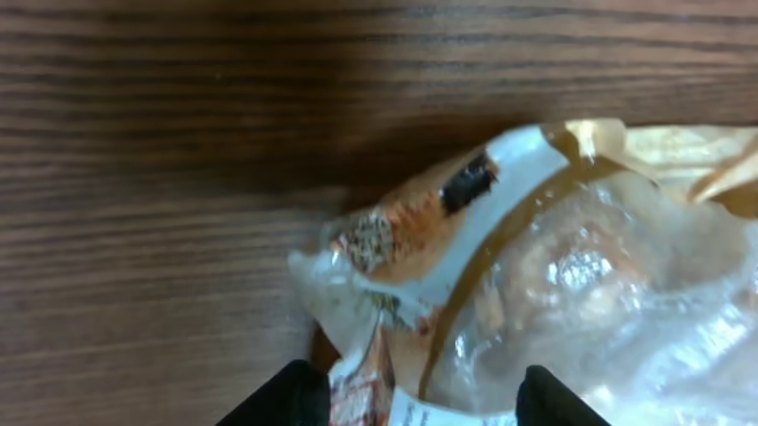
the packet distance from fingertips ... 63 millimeters
